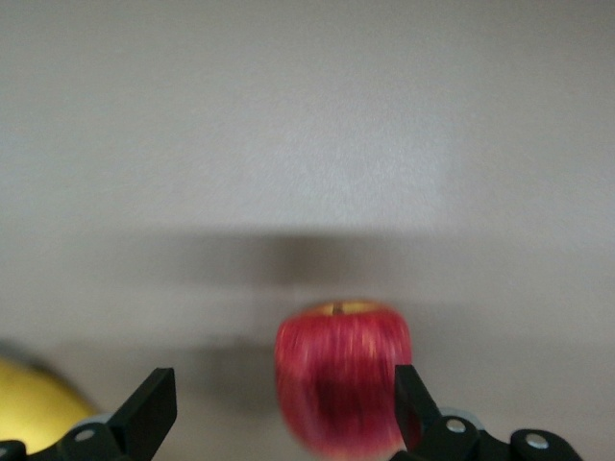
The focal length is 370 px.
> Going by the picture, should the banana near (x=34, y=408) be shifted right or left to make it less off-centre?
Right
> In a 1x2 grid whose cells are indexed by increasing x, which cell contains the banana near (x=34, y=408), column 1 or column 0?
Column 0
